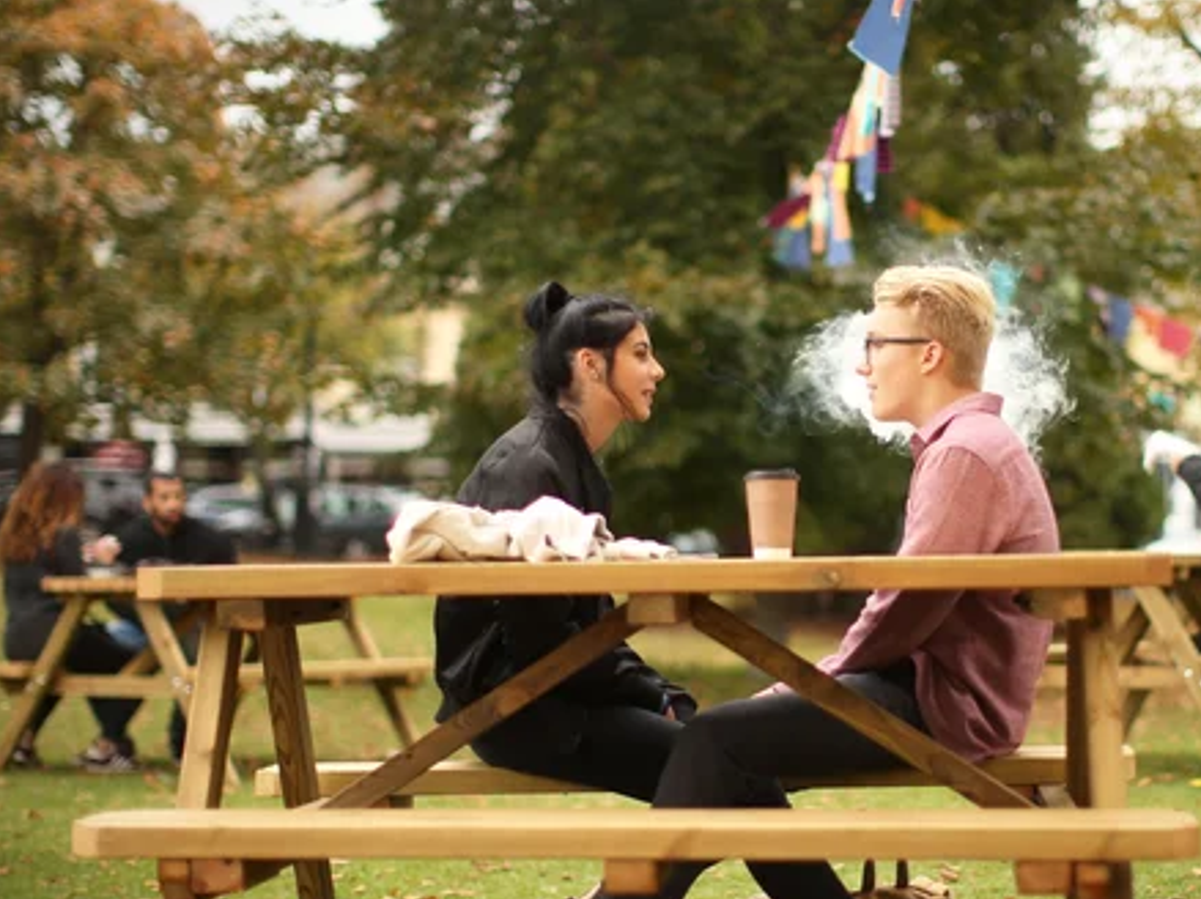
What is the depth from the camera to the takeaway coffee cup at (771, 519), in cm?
400.0
